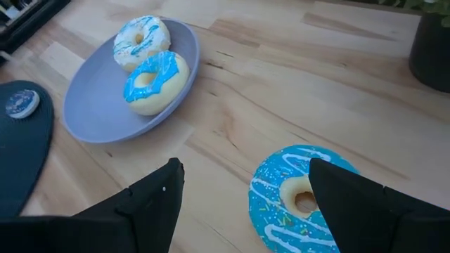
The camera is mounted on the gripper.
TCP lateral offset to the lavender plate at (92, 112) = 7.3 in left
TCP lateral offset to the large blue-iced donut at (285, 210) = 1.2 in right
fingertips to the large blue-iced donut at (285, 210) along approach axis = 1.1 in
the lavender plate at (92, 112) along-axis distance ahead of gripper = 7.5 in
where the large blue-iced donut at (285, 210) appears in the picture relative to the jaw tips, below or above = below
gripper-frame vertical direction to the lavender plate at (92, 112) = down
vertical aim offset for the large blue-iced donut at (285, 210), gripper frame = 2.0 in down
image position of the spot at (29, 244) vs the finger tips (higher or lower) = lower
